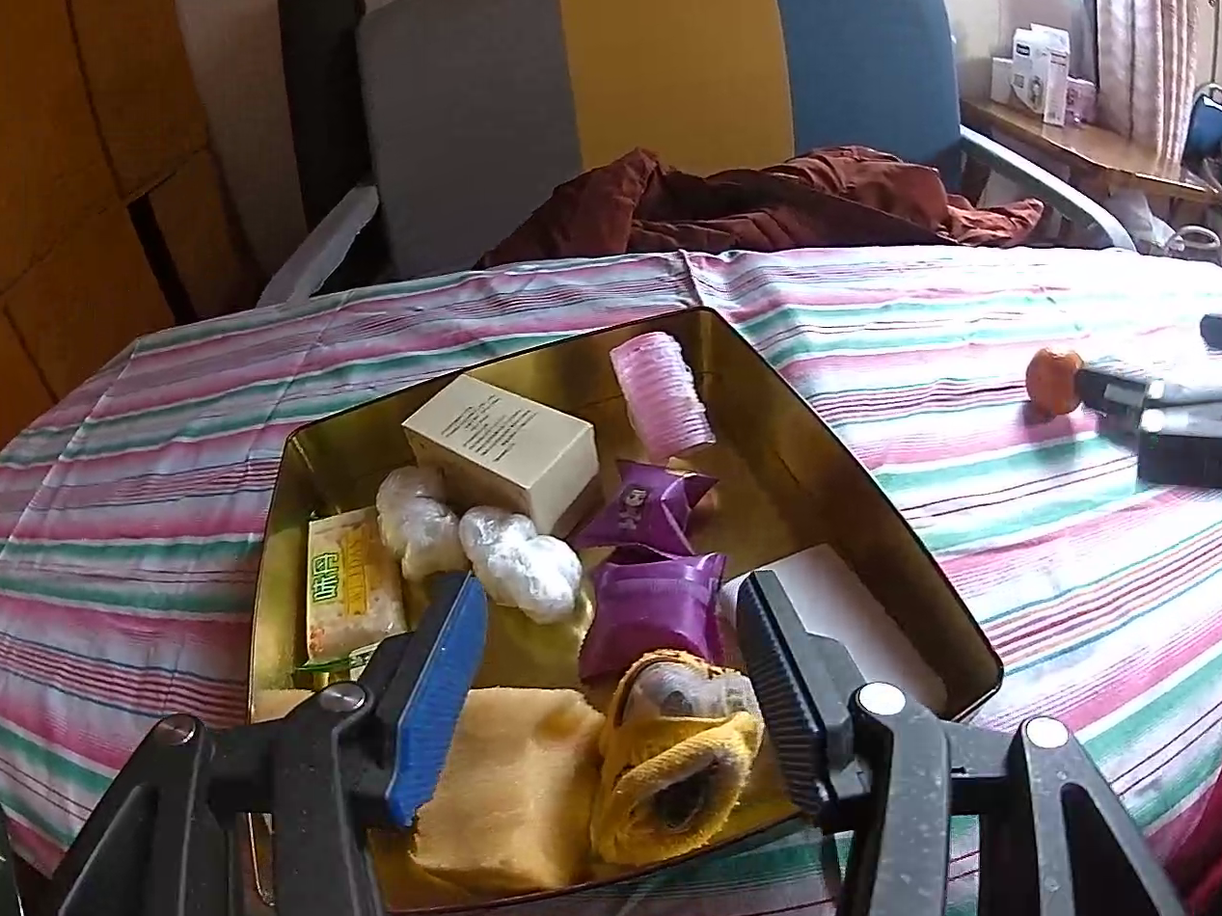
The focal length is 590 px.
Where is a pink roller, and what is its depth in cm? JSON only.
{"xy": [662, 392], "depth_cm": 30.5}
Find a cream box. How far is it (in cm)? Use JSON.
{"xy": [507, 441], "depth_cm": 29.3}
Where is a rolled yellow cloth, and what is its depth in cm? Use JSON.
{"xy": [681, 754], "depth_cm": 15.3}
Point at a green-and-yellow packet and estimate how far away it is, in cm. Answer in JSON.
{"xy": [348, 590], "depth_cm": 26.9}
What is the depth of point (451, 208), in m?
1.003
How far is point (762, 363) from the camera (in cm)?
31.4
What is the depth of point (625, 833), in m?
0.158
